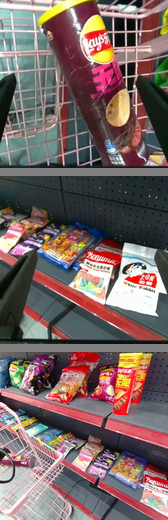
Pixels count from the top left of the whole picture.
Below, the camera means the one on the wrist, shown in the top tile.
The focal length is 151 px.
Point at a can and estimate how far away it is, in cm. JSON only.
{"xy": [103, 79], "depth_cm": 15.8}
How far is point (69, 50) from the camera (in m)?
0.15
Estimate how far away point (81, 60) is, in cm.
15.5
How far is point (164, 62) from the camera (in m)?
0.34
